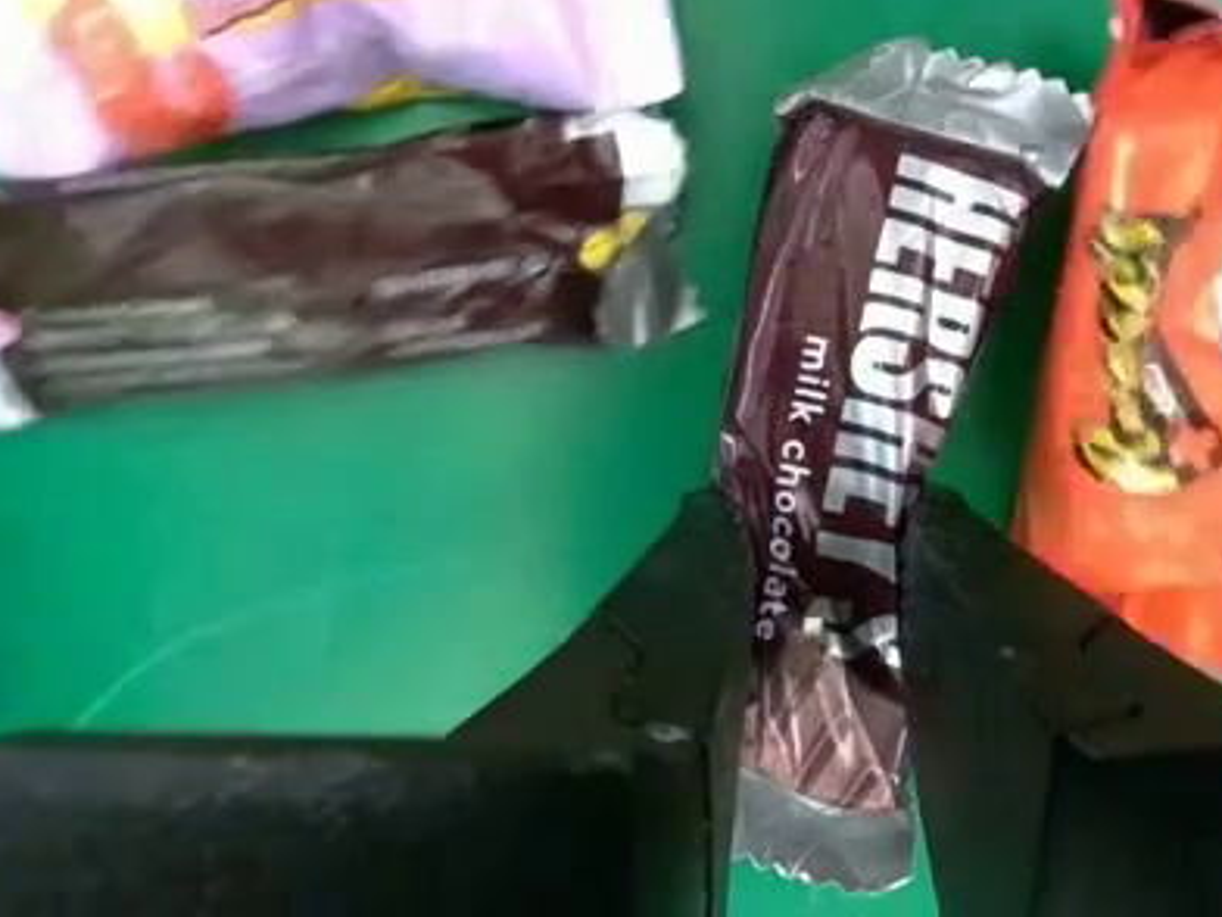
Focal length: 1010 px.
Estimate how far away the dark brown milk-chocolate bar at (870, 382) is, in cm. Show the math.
True size ~ 8.1 cm
Edges: (758, 858), (949, 54)
Apparent size = sqrt((949 - 758)**2 + (858 - 54)**2) = 826 px
Distance = focal length * true size / apparent size = 1010 * 8.1 / 826 = 9.9 cm
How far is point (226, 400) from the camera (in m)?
0.118
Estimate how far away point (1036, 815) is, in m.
0.060
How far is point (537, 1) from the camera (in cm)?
10.1
